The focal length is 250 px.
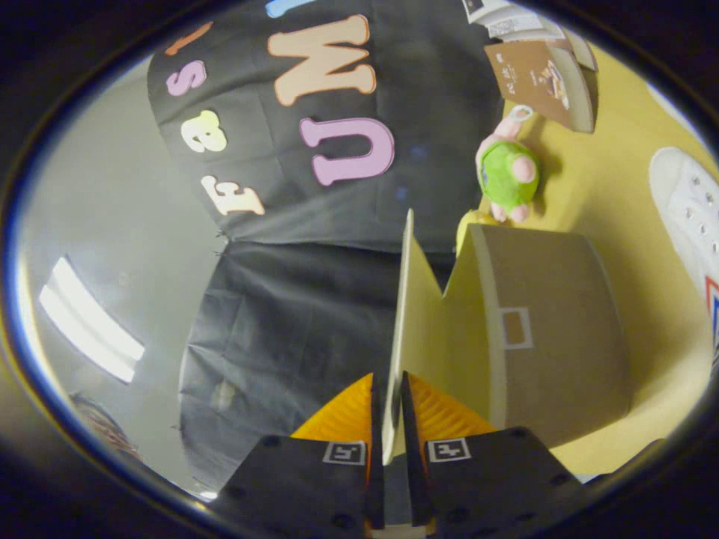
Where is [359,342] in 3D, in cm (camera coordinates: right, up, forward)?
(-0.3, -30.4, 85.9)

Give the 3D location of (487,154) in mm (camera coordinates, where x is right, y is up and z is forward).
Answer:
(204, 223, 324)

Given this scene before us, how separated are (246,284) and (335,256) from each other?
1.537ft

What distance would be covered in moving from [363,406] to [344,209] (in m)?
0.95

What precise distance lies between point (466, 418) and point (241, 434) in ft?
3.52

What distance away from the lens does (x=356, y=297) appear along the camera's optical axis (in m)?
0.97

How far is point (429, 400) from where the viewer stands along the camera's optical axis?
103 millimetres

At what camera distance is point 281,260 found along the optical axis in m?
1.16

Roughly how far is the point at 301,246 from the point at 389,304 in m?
0.56

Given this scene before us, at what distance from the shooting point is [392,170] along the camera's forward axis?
30.39 inches

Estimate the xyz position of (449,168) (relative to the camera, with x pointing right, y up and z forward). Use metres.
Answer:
(0.282, 0.384, 0.706)

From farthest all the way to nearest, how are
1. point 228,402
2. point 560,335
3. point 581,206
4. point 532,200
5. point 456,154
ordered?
point 228,402 → point 456,154 → point 532,200 → point 581,206 → point 560,335

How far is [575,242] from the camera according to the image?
7.91 inches

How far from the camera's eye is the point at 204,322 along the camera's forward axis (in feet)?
3.38

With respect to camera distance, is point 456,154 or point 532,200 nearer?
point 532,200

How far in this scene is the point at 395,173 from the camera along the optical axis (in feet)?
2.56

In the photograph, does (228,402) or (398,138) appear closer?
(398,138)

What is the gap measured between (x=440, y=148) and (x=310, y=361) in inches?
37.44

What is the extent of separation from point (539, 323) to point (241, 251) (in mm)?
1377

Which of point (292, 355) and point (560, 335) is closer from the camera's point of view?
point (560, 335)

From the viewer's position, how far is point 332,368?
0.81m

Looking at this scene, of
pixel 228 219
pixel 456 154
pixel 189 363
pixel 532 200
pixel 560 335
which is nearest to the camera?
pixel 560 335

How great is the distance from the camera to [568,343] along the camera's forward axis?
5.33 inches
